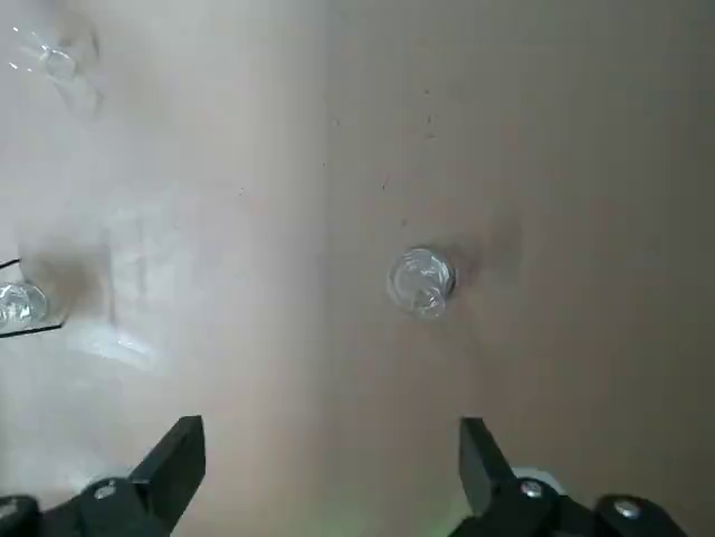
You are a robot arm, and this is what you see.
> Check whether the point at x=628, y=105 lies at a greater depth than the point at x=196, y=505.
nope
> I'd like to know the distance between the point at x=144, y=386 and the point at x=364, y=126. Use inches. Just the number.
19.4
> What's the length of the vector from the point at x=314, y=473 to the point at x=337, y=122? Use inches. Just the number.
20.0
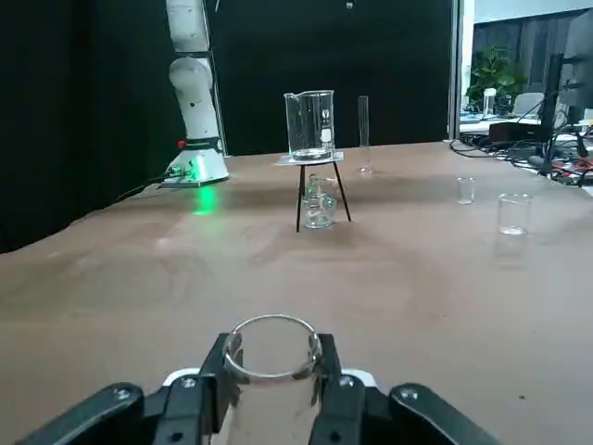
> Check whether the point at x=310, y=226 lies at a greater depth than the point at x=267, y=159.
nope
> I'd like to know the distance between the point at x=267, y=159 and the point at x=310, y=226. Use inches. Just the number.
40.3
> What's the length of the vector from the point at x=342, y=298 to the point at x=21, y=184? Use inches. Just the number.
29.8
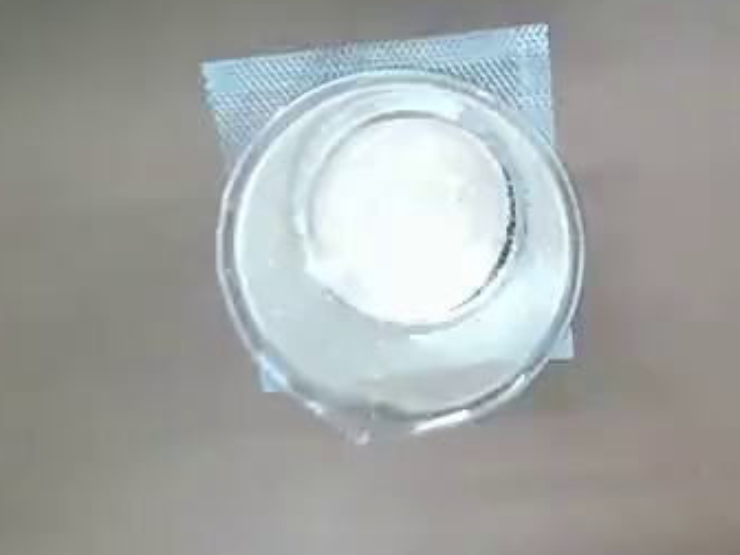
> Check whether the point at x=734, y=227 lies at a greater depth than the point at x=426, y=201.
yep
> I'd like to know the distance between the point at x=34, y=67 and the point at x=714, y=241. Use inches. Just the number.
14.3
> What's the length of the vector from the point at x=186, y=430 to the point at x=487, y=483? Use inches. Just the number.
6.9
